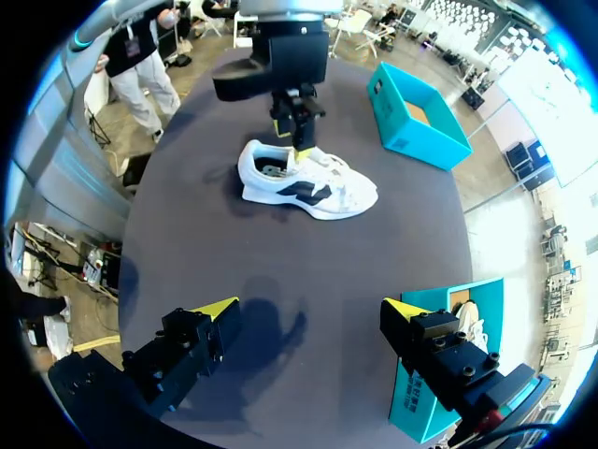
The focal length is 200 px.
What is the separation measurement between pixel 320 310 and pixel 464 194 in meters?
2.348

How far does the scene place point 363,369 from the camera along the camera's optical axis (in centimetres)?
33.5

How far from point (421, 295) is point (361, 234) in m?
0.188

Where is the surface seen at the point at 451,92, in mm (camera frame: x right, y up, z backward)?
(3482, 3435, -3038)

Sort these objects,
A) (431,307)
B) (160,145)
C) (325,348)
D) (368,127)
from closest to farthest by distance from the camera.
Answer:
(431,307) → (325,348) → (160,145) → (368,127)

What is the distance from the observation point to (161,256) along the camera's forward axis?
31.0 centimetres

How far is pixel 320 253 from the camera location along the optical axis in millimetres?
389

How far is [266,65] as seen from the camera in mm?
126

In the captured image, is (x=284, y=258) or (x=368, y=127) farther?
(x=368, y=127)

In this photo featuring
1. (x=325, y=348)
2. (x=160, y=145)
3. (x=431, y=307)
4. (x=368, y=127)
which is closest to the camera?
(x=431, y=307)

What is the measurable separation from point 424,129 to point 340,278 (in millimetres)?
446

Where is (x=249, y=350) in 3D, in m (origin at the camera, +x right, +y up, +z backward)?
(-0.117, -0.224, -0.304)

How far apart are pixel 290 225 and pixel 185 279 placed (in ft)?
0.778

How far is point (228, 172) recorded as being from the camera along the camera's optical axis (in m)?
0.394

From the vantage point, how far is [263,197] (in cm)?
37.3

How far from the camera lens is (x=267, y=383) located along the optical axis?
0.947 feet

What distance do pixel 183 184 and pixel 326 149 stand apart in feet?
1.166

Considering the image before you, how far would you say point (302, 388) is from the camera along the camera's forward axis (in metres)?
0.299

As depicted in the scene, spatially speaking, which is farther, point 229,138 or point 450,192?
point 450,192

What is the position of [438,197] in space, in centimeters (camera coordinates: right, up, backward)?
(40.1, 10.2, -52.6)

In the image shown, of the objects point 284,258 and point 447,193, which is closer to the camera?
point 284,258

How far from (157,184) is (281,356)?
0.459 meters

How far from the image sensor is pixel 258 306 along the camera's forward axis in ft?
1.094
